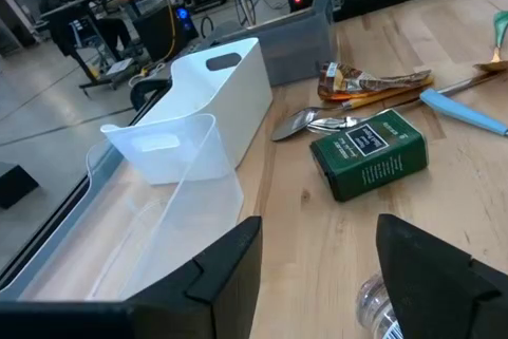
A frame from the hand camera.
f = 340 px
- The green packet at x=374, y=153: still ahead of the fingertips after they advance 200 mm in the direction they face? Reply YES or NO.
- NO
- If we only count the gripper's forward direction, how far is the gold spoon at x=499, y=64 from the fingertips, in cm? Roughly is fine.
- 26 cm or so.
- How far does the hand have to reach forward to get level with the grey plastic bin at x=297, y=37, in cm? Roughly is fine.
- Around 40 cm to go.
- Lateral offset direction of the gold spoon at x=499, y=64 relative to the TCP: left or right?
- Hmm, right.
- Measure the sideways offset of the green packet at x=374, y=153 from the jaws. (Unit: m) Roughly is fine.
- 0.06 m to the right or so.
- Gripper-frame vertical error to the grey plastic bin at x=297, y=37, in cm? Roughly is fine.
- Shift 7 cm up.
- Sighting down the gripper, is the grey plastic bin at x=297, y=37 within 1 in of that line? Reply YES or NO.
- NO
